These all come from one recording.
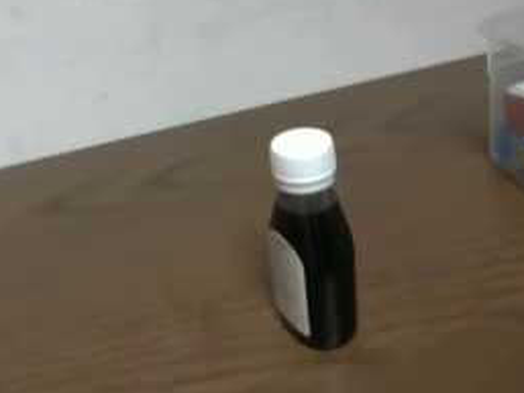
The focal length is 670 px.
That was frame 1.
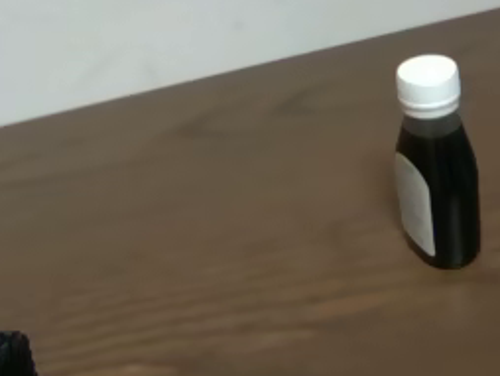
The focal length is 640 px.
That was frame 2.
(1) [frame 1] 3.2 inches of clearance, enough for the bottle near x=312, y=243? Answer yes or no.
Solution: yes
